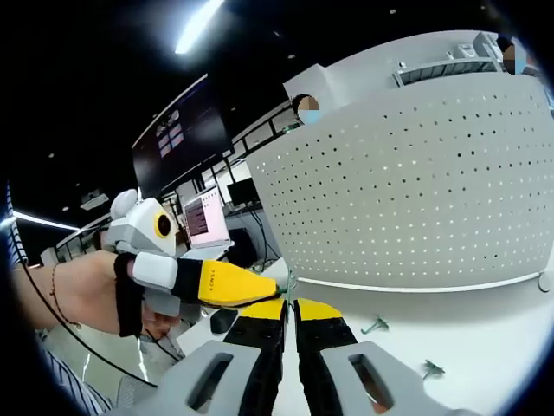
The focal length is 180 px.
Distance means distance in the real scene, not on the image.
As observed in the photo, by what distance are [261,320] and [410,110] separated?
30.0 cm

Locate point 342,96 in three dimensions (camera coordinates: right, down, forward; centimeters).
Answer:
(84.2, -179.7, 233.3)

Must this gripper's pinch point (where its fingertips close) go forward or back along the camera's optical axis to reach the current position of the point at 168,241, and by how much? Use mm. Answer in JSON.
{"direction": "forward", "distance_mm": 33}

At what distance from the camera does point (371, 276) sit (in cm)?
34.7

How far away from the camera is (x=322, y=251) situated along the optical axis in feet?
1.347

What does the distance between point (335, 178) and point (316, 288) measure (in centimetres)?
28.9

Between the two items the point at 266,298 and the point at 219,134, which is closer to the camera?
the point at 266,298

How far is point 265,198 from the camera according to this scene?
467 mm

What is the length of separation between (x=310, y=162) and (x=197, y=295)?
11.98 inches

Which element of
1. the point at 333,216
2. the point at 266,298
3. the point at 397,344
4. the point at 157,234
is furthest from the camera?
the point at 333,216

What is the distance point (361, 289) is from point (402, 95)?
15.45 inches

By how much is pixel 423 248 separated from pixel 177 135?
2.729ft

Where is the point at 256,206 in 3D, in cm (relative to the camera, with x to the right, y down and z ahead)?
(-44.2, -8.5, 256.3)

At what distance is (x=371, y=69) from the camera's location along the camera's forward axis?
6.169ft

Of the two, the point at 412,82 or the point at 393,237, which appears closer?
the point at 393,237

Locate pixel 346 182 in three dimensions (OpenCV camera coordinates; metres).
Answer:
(0.104, -0.054, 0.310)

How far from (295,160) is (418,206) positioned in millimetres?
248

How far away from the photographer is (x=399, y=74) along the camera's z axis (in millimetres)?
1304

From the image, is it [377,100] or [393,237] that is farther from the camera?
[393,237]

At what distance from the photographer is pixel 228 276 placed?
10.2 cm

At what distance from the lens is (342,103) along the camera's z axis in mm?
2380

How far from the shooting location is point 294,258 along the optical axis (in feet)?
1.592

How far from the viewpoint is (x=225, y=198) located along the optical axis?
5191 millimetres

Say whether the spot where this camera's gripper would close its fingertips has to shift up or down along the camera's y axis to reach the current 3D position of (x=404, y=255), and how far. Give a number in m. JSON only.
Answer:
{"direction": "down", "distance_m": 0.023}

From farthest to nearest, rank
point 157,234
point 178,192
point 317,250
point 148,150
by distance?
point 178,192
point 148,150
point 317,250
point 157,234

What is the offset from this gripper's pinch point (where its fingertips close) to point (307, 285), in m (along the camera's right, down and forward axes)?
(0.043, 0.144, 0.343)

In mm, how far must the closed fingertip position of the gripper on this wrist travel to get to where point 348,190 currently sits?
232
